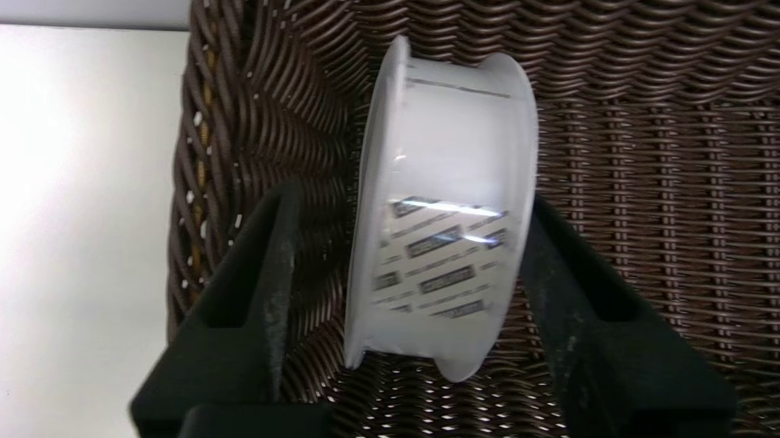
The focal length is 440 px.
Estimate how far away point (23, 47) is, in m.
0.247
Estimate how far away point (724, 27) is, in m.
0.165
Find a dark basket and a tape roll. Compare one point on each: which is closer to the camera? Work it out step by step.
Dark basket: pixel (654, 45), depth ≈ 17.8 cm
Tape roll: pixel (447, 166), depth ≈ 10.5 cm
Comparison: 10.5 < 17.8
Closer: tape roll
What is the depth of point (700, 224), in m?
0.208
